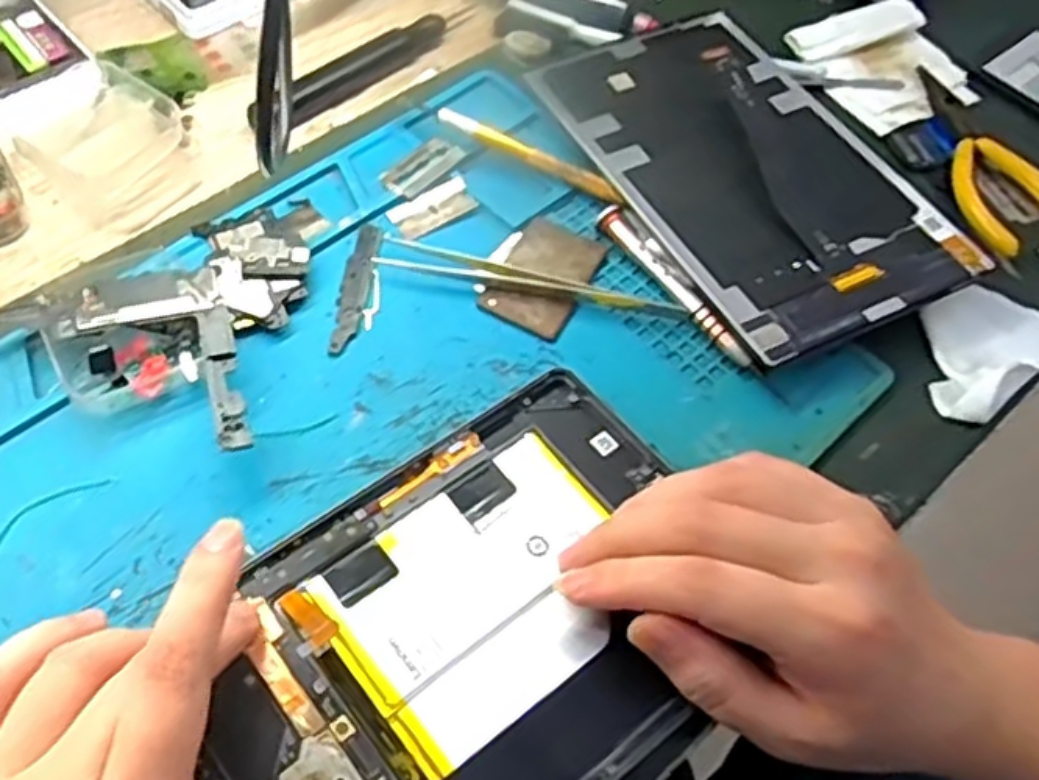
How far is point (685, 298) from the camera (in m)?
0.392
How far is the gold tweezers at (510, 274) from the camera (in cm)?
40.2
